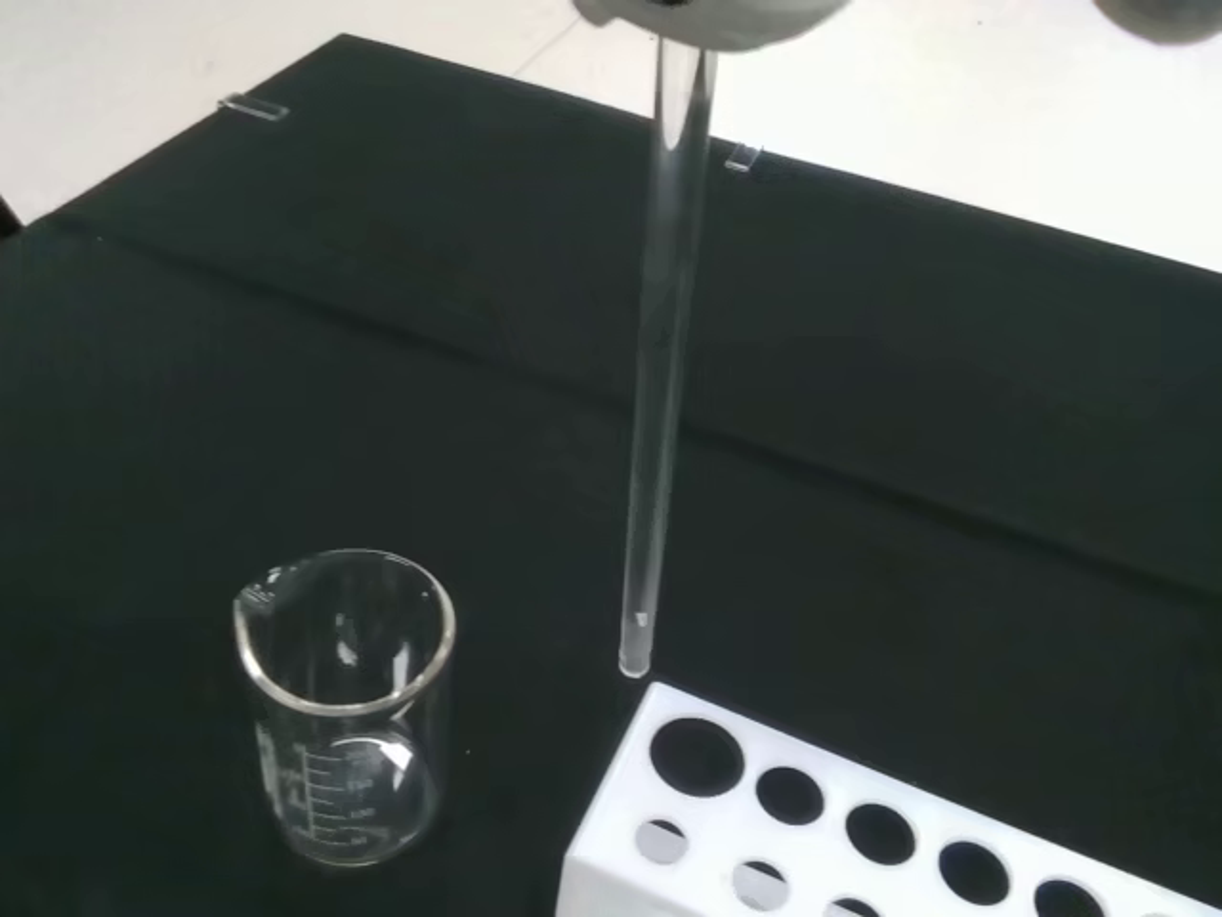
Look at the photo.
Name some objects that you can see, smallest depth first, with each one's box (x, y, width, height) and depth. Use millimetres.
1. glass beaker: [233, 550, 223, 317], 416 mm
2. clear plastic clip: [218, 94, 72, 28], 819 mm
3. clear plastic clip: [726, 143, 36, 31], 849 mm

